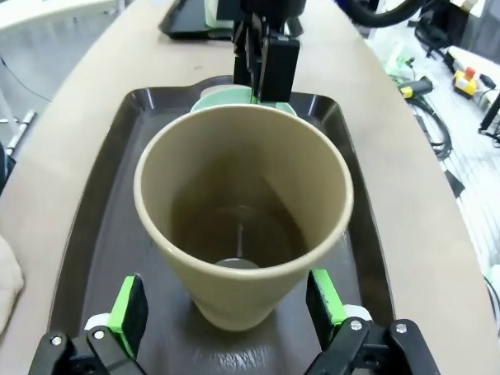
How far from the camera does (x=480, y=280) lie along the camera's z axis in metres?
0.266

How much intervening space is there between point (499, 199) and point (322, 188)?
697 millimetres

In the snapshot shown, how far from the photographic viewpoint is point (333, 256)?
276 millimetres

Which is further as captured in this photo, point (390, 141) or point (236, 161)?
point (390, 141)

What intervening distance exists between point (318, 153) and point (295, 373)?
18.3cm

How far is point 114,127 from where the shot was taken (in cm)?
33.1

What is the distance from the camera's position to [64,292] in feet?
0.696

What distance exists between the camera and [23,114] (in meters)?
1.758

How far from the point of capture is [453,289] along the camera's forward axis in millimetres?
260

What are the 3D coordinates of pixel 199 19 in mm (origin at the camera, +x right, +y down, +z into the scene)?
(-113, -379, 595)

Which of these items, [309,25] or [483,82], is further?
[483,82]

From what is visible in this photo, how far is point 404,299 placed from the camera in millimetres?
255

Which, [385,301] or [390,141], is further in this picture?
[390,141]

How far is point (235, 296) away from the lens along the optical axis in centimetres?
11.0

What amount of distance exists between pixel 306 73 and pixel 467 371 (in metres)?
0.489

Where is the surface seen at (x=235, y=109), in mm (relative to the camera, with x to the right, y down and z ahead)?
(-7, -38, 142)

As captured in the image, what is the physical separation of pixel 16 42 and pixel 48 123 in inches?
75.33
